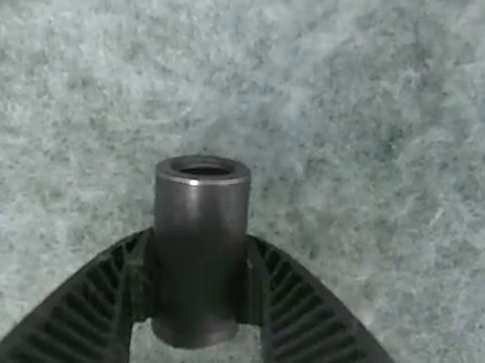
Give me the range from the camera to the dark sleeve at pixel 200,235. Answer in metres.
Around 0.112 m.
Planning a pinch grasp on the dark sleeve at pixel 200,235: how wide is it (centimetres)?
1.8 cm, roughly.
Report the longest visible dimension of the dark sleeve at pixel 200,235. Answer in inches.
It's about 1.6 in long.
